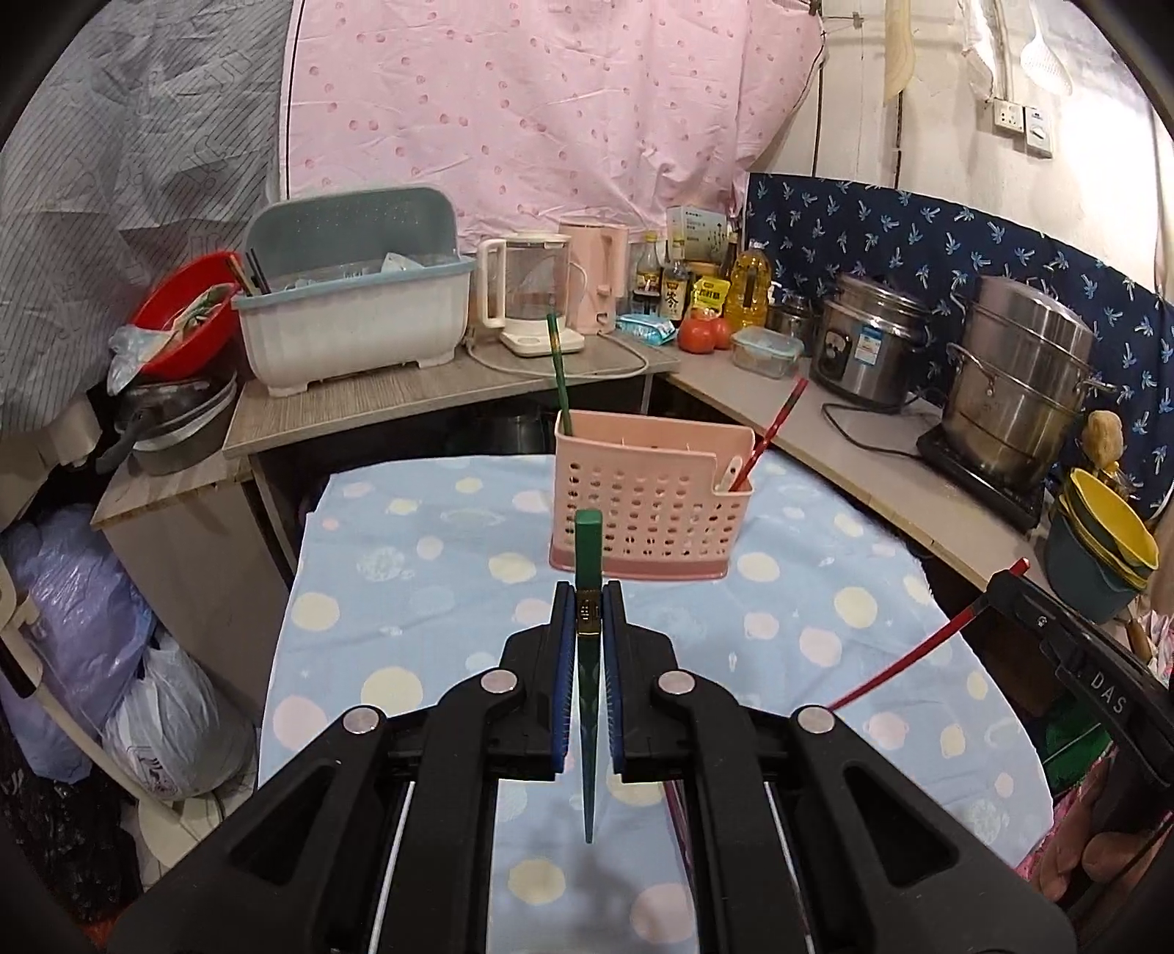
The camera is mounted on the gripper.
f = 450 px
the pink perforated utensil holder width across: 18.3 centimeters.
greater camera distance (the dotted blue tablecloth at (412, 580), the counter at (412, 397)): The counter.
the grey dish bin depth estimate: 58.6 centimeters.
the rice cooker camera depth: 76.3 centimeters.
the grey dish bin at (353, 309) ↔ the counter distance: 17.1 centimeters.
